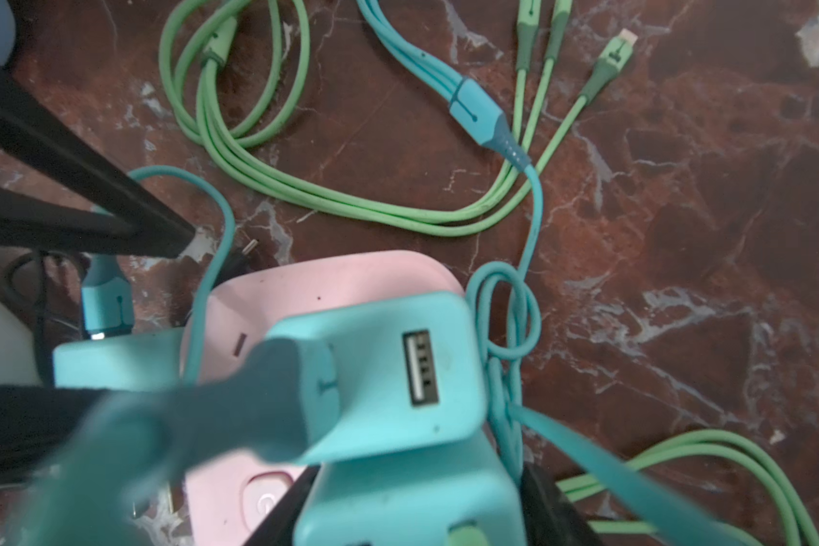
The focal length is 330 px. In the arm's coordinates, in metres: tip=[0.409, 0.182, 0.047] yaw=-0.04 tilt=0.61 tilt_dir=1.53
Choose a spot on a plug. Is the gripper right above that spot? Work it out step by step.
Plug: pixel (618, 51)
Going straight down, the gripper lands at: (414, 478)
Offset right in the image: about 0.088 m
Offset up in the image: about 0.153 m
Image right, in the arm's axes = (cos(yaw), sin(yaw)) = (cos(-0.04), sin(-0.04)) = (0.999, -0.040)
Image up, in the arm's axes = (-sin(yaw), cos(yaw)) = (0.040, 0.999)
Move = offset right * image right + offset up * image up = 0.088 * (0.999, -0.040) + 0.153 * (0.040, 0.999) = (0.094, 0.149) m
Target = tip + move = (0.409, 0.182) + (0.094, 0.149) = (0.503, 0.331) m
Distance to move = sqrt(0.094^2 + 0.149^2) = 0.176 m
Lined up (within 0.02 m)? 0.176 >= 0.02, so no
